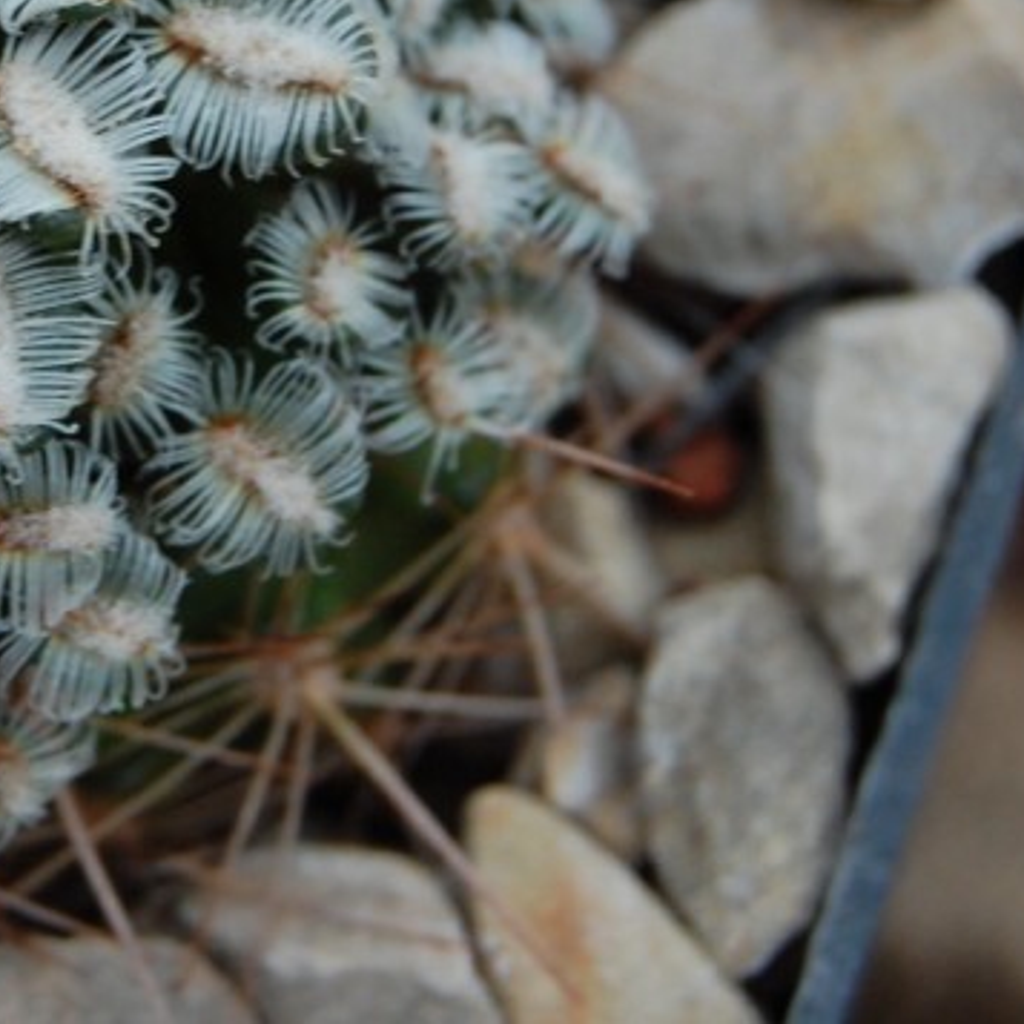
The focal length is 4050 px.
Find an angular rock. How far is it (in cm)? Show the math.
Position in the image: (873, 451)
Opposite edges: (847, 675), (913, 296)
Size in the image = √((913 - 847)² + (675 - 296)²) = 385 px
Physical size ≈ 1.2 cm
Depth = focal length · physical size / size in the image = 4050 · 1.2 / 385 = 12.6 cm
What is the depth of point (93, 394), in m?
0.112
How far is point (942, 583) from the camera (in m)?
0.127
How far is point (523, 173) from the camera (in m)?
0.118
